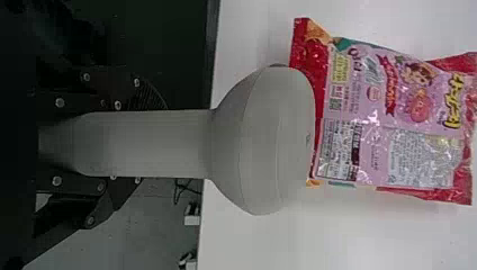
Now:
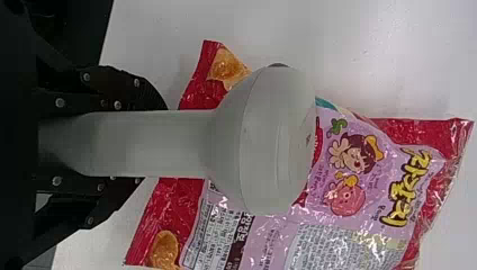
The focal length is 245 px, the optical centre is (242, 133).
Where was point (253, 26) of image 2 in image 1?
[308, 14]
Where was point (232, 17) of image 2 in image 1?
[292, 10]
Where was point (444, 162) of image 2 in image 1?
[472, 78]
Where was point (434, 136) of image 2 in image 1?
[459, 65]
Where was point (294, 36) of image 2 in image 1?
[336, 17]
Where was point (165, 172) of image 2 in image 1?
moved
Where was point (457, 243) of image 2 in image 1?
out of view
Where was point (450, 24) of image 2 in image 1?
out of view
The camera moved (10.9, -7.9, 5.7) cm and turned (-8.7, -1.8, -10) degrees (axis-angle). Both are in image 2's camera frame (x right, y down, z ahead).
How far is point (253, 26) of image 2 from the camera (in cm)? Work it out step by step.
Same point in image 1: (308, 14)
Lens distortion: small
Without the rotation = (308, 14) rotated by (8.7, 1.8, 10) degrees = (348, -22)
Parallax in x = 348 - 253 = 95 px
Pixels from centre = 348 - 242 = 106 px
Depth = (focal length * move right - pixels from centre * move ahead) / parallax = (245 * 10.9 - 106 * 5.7) / 95 = (2670.5 - 604.2) / 95 = 2066.3 / 95 = 21.8 cm
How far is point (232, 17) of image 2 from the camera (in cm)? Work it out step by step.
Same point in image 1: (292, 10)
Lens distortion: small
Without the rotation = (292, 10) rotated by (8.7, 1.8, 10) degrees = (331, -29)
Parallax in x = 331 - 232 = 99 px
Pixels from centre = 331 - 242 = 89 px
Depth = (focal length * move right - pixels from centre * move ahead) / parallax = (245 * 10.9 - 89 * 5.7) / 99 = (2670.5 - 507.3) / 99 = 2163.2 / 99 = 21.9 cm
